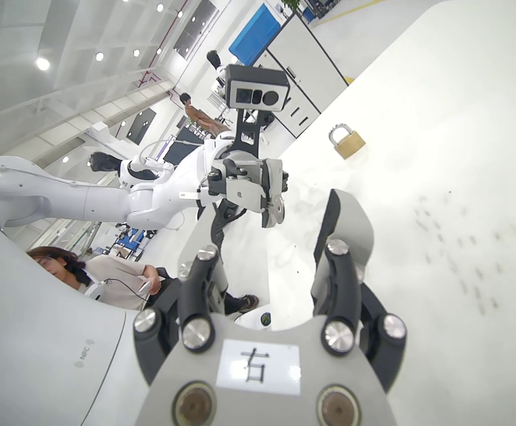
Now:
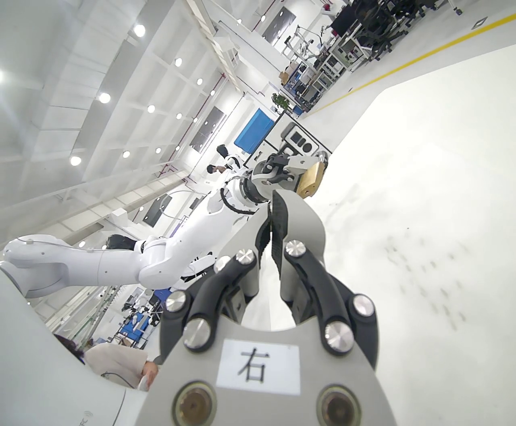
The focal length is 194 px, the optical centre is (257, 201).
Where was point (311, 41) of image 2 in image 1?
out of view
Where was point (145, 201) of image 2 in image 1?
[127, 115]
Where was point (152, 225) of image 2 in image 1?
[137, 142]
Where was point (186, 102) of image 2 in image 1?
out of view
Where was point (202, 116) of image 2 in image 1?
[189, 10]
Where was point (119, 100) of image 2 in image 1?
out of view
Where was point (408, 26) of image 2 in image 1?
out of view
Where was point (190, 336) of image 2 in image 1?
on the gripper
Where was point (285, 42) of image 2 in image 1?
out of view
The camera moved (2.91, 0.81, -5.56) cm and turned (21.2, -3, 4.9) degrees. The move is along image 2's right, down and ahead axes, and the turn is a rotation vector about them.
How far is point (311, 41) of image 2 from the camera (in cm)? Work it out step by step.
In image 1: out of view, so can't triangulate
Depth by eye ≈ 590.9 cm
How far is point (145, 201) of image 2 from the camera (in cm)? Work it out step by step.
In image 1: (127, 115)
Lens distortion: too large to triangulate
Depth by eye ≈ 665.8 cm
